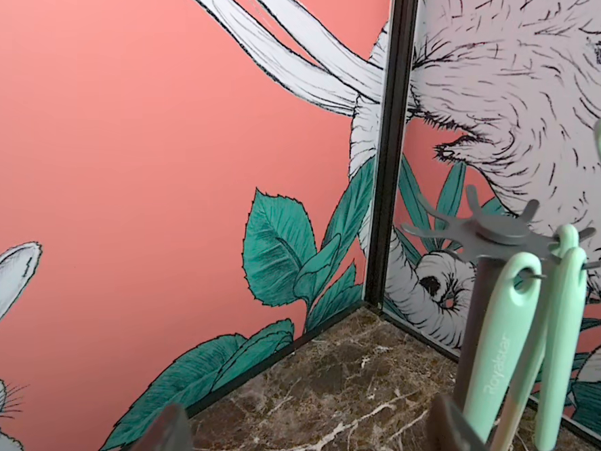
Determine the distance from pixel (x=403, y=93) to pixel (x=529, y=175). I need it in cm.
around 25.2 centimeters
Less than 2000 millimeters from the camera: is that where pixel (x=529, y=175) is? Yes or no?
yes
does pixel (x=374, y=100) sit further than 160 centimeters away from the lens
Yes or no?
no
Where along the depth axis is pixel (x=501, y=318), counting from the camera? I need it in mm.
around 227 millimeters
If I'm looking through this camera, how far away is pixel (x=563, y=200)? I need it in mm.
around 671 millimeters
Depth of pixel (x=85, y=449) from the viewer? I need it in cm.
around 60.6 centimeters
